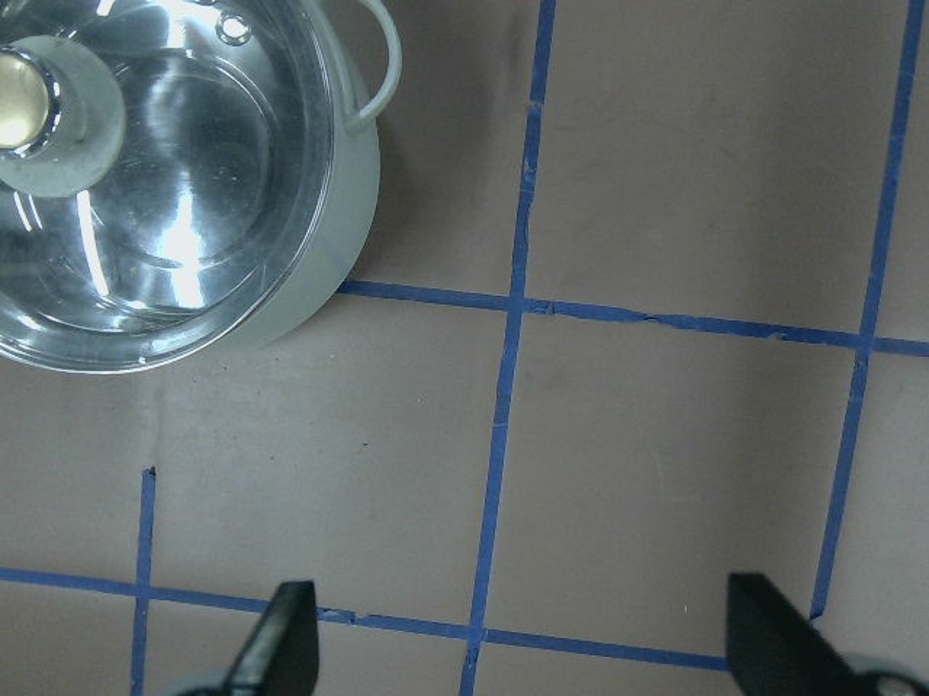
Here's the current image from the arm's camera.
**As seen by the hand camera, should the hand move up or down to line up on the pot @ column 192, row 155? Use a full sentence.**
Per the wrist feed, pointing the jaws at the pot needs a move up.

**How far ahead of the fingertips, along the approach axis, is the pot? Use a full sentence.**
Measured along the approach axis, the fingertips are short of the pot by 26.2 cm.

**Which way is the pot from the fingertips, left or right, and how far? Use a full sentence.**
The side-to-side move that centers the gripper on the pot is 17.8 cm to the left.

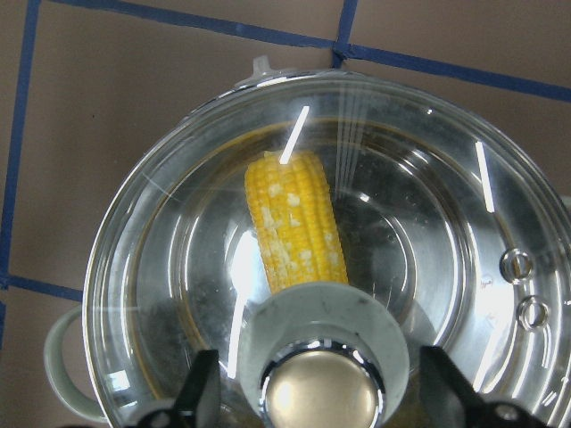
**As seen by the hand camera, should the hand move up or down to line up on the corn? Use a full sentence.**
Per the wrist feed, pointing the jaws at the corn needs a move up.

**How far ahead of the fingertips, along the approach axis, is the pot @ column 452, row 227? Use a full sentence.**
Measured along the approach axis, the fingertips are short of the pot by 9.5 cm.

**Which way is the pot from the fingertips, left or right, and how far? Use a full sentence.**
The side-to-side move that centers the gripper on the pot is 8.7 cm to the right.

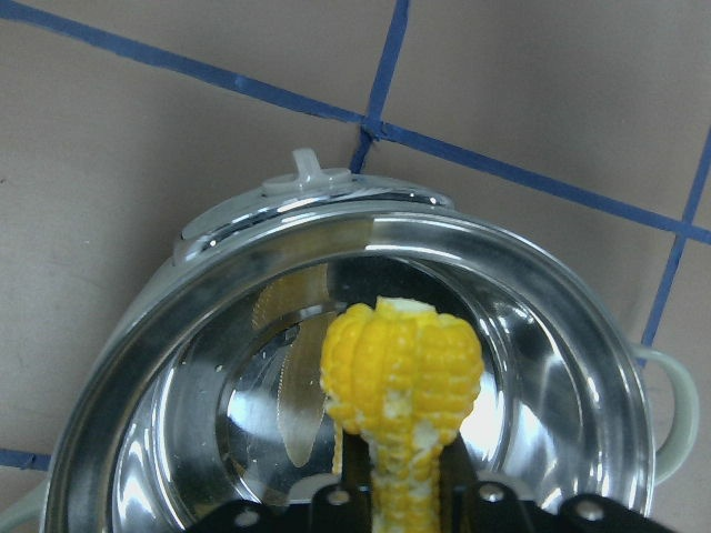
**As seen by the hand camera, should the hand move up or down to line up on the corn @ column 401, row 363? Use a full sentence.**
Per the wrist feed, pointing the jaws at the corn @ column 401, row 363 needs a move up.

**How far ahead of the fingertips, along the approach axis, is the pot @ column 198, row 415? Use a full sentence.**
Measured along the approach axis, the fingertips are short of the pot by 10.4 cm.

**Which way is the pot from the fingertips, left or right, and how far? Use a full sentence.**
The side-to-side move that centers the gripper on the pot is 9.7 cm to the left.

